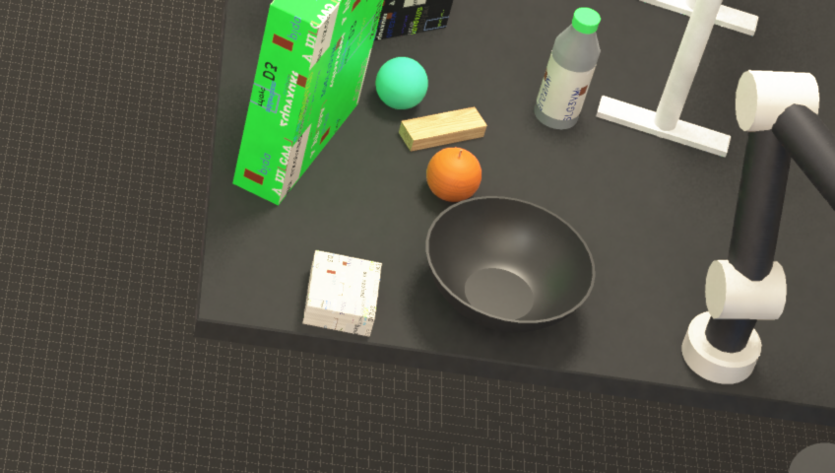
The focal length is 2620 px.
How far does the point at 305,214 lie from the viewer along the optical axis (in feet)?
9.507

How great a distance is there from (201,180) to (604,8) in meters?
0.970

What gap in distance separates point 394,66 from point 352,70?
0.089 meters

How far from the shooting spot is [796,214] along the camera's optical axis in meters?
3.059

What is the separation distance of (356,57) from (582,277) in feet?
1.168

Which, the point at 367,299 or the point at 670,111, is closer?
the point at 367,299

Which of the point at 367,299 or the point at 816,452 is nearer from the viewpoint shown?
the point at 816,452

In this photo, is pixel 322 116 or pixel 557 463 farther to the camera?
pixel 557 463

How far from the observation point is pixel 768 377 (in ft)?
9.396

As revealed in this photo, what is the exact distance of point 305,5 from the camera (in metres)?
2.733

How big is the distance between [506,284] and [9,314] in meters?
1.110

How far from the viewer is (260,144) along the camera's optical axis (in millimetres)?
2853

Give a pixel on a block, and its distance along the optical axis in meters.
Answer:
(442, 128), 3.013 meters

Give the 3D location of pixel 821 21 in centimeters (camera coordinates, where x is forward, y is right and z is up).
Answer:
(332.2, 51.2, 27.2)

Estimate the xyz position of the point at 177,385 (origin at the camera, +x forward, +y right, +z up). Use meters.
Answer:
(3.723, -0.340, -0.212)

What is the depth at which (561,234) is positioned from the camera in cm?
288.6

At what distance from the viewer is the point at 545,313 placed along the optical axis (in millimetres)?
2850

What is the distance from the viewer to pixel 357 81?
2988 millimetres
